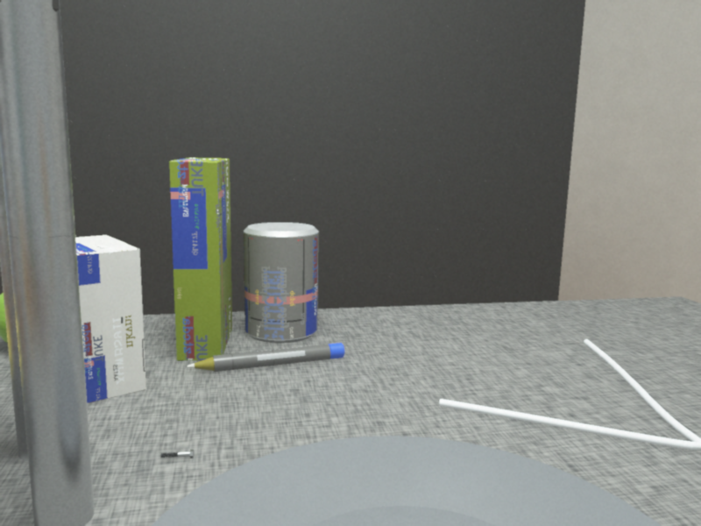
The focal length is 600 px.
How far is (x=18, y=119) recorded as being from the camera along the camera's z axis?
0.26 meters

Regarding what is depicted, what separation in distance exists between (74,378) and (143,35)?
2.472ft

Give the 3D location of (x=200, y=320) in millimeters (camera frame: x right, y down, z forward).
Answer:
(-132, 50, 532)

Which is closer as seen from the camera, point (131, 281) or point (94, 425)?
point (94, 425)

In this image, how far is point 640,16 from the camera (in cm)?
243.1

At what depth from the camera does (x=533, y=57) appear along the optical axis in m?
1.04

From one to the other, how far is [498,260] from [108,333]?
791 millimetres

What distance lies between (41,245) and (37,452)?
0.335ft

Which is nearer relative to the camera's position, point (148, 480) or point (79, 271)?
point (148, 480)

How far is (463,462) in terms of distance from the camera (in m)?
0.35

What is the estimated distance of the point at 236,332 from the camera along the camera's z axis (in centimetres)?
62.1

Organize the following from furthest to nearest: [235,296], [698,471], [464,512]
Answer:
[235,296], [698,471], [464,512]

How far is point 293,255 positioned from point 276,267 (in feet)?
0.06

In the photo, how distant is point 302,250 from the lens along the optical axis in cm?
57.8

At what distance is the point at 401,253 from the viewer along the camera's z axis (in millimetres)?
1058

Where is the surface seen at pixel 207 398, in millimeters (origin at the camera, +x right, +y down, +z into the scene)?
(-109, 103, 462)

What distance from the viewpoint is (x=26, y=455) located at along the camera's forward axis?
1.203ft

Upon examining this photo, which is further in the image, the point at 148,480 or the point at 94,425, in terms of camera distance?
the point at 94,425

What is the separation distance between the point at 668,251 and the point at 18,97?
103.26 inches

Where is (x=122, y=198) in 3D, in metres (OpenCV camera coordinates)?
(-0.358, -0.101, 0.947)

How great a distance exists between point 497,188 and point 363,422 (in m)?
0.73

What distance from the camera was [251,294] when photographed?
1.935ft

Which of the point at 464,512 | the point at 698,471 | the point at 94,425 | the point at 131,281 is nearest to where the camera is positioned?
the point at 464,512
